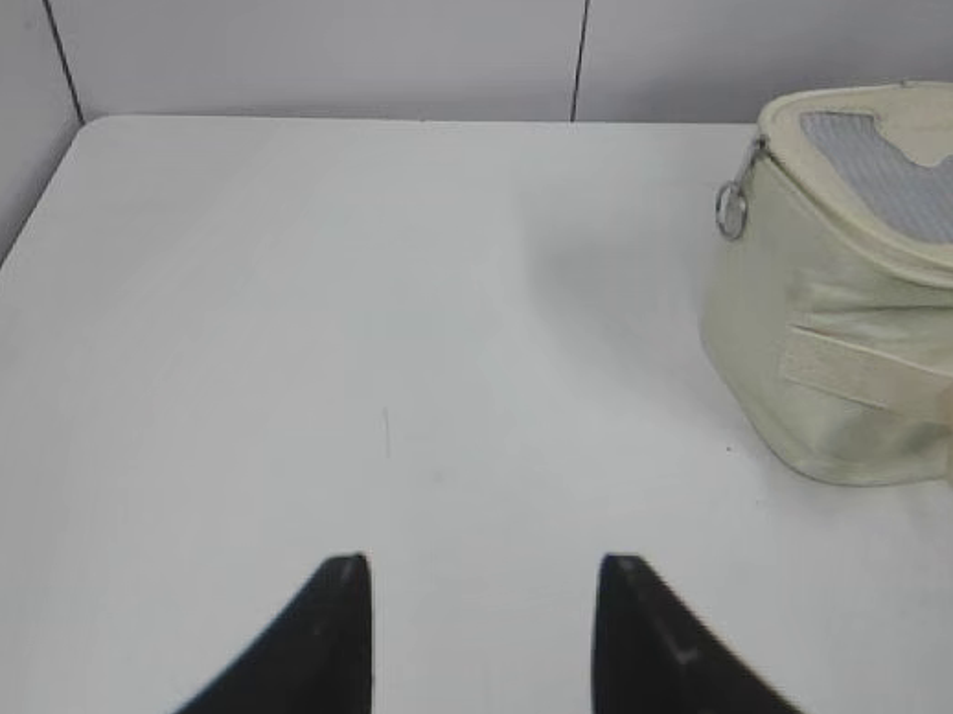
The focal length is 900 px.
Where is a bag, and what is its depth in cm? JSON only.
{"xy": [867, 354], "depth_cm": 41.0}
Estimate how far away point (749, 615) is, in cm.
40.9
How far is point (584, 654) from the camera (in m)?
0.393
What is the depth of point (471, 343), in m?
0.541
